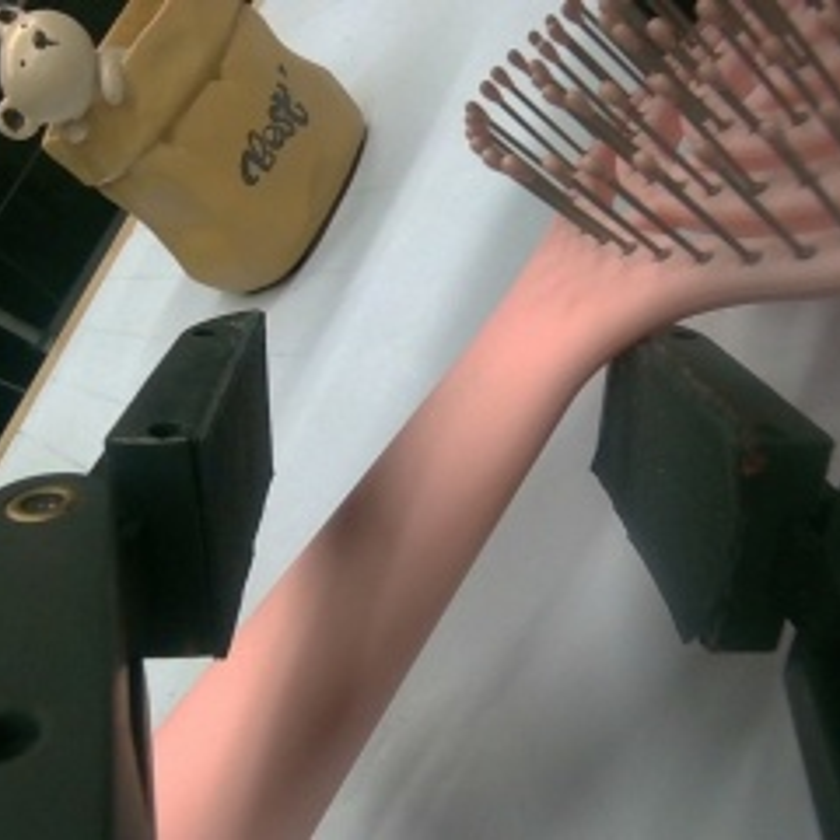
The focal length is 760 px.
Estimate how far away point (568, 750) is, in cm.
11.8
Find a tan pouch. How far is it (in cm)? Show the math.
Pixel: (222, 152)
Edge pixels: (141, 219), (286, 48)
Size in pixels = √((286 - 141)² + (219 - 48)²) = 224 px
Real size ≈ 7.0 cm
Depth = focal length × real size / size in pixels = 760 × 7.0 / 224 = 23.8 cm
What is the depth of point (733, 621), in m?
0.081
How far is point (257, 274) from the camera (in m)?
0.252
